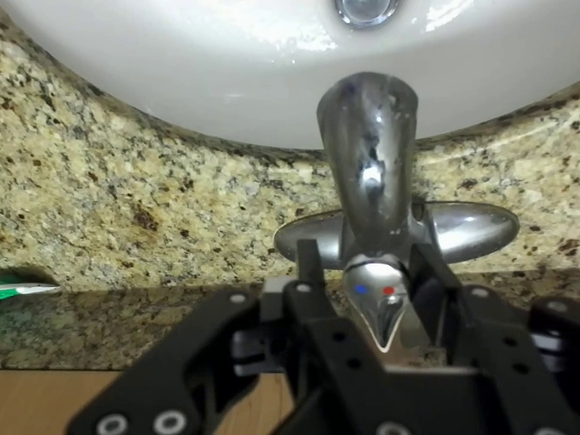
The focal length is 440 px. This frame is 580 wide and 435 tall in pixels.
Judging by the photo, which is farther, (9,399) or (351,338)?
(9,399)

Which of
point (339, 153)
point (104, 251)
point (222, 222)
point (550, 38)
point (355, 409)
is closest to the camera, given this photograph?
point (355, 409)

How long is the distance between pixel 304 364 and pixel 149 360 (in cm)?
3.4

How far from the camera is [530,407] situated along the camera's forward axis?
76 millimetres

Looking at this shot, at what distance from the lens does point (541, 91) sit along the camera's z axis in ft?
0.797

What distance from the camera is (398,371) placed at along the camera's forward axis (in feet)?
0.317

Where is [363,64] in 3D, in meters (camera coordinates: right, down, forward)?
(0.043, -0.090, 0.262)

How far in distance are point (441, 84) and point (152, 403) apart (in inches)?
9.31

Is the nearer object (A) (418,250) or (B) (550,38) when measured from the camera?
(A) (418,250)

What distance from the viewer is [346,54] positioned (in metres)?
0.261

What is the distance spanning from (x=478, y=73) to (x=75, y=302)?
0.379 metres

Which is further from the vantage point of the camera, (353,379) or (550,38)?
(550,38)

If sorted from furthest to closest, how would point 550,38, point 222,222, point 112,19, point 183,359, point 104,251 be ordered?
point 104,251 > point 222,222 > point 112,19 > point 550,38 > point 183,359

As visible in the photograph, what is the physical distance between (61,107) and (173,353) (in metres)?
0.241

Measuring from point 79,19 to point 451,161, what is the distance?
23.5cm

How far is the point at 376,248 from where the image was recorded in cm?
20.7

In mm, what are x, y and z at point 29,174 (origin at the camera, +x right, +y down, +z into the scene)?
(-191, -31, 325)

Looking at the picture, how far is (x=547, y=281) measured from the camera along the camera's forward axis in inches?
11.68

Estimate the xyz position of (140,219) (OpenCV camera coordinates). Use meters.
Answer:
(-0.115, 0.002, 0.341)

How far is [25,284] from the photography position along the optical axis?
0.389 m

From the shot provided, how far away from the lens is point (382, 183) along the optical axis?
0.614ft

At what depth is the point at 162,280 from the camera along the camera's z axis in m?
0.387

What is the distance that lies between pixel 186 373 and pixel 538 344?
90 millimetres
